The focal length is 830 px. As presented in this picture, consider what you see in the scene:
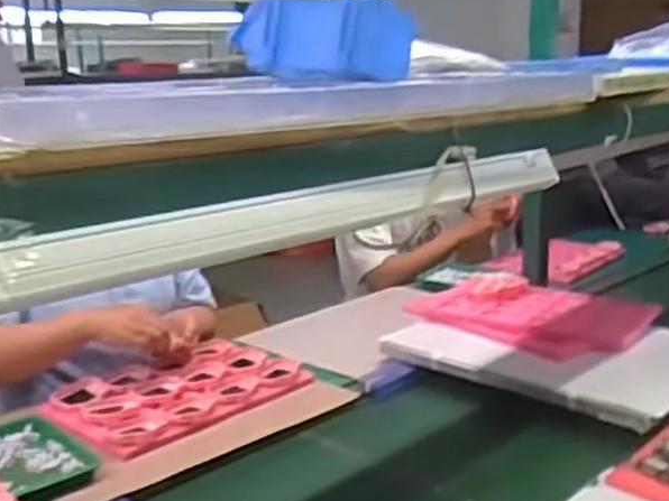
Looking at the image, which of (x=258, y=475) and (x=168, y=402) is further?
(x=168, y=402)

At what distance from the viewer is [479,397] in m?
1.25

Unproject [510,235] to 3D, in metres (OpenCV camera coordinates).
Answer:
(0.423, -0.035, 2.010)

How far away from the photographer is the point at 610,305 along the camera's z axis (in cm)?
149.1

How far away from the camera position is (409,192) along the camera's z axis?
0.65 metres

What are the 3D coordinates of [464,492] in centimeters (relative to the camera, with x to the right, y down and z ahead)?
(15.9, 29.8, 101.7)

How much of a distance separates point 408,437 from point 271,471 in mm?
206

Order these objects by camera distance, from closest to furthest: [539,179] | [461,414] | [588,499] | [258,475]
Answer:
[539,179], [588,499], [258,475], [461,414]

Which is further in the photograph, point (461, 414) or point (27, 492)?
point (461, 414)

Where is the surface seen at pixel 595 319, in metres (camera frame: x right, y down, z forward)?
(0.450, 0.120, 1.439)

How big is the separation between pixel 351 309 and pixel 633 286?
0.60m

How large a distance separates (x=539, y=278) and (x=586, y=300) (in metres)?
0.14

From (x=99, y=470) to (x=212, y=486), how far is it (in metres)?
0.15

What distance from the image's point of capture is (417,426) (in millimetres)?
1190

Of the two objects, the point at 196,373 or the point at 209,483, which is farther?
the point at 196,373

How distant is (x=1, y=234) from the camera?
0.43 m

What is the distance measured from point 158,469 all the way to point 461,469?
39.0 centimetres

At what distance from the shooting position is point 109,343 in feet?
4.17

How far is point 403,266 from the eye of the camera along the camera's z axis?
2.07 meters

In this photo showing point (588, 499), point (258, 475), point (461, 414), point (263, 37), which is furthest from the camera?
point (461, 414)

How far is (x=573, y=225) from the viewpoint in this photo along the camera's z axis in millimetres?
2289

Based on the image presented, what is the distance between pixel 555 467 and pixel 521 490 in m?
0.06

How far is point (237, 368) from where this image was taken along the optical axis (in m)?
1.35
